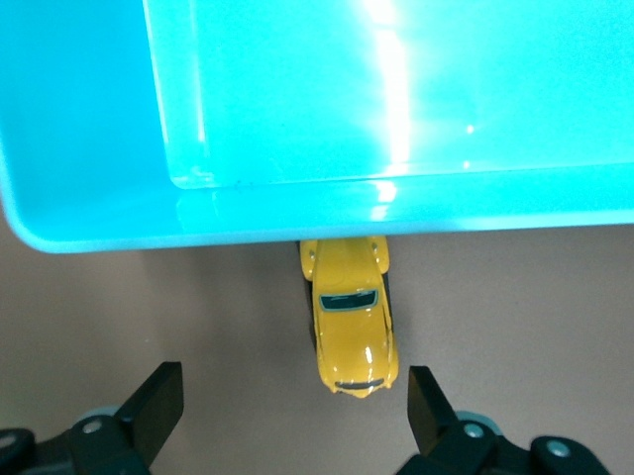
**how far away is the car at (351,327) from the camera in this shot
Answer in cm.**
Looks like 20.1 cm.

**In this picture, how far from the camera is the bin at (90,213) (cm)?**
15.2 cm.

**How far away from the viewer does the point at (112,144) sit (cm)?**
Around 17.1 cm.

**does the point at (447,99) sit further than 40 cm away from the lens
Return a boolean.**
false

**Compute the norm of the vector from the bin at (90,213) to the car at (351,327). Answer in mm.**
Somewhere around 131 mm.

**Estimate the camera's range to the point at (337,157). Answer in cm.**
The point at (337,157) sits about 21.0 cm away.

